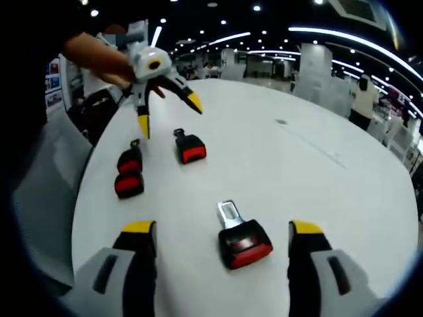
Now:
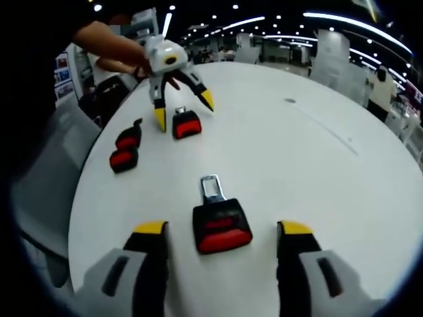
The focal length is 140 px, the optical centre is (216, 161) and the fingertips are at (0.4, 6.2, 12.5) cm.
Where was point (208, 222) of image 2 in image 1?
[234, 242]
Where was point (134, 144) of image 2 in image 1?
[137, 168]
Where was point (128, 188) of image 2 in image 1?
[138, 213]
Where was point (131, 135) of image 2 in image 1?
[133, 158]
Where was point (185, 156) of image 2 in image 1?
[194, 181]
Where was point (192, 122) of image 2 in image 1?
[197, 148]
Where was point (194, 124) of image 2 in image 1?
[199, 150]
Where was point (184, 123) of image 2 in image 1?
[190, 149]
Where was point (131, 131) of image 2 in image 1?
[131, 154]
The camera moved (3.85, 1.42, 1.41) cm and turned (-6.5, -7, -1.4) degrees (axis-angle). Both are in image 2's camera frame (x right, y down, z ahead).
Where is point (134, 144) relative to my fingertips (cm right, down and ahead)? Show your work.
Same point in image 1: (137, 168)
Lens distortion: too large to triangulate
Depth by eye: about 23.3 cm
Right of the camera: about -15.8 cm
Down from the camera: about -3.4 cm
Offset = (right, down, depth) - fingertips = (-15.8, -3.4, 23.3) - (0.4, 6.2, 12.5) = (-16.2, -9.6, 10.8) cm
Would the fingertips close on that exact spot? no
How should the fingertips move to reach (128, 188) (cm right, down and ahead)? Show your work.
Same point in image 1: (138, 213)
Lens distortion: too large to triangulate
Depth by eye: about 17.7 cm
Right of the camera: about -13.3 cm
Down from the camera: about 4.0 cm
Offset = (right, down, depth) - fingertips = (-13.3, 4.0, 17.7) - (0.4, 6.2, 12.5) = (-13.7, -2.2, 5.2) cm
Would the fingertips close on that exact spot? no
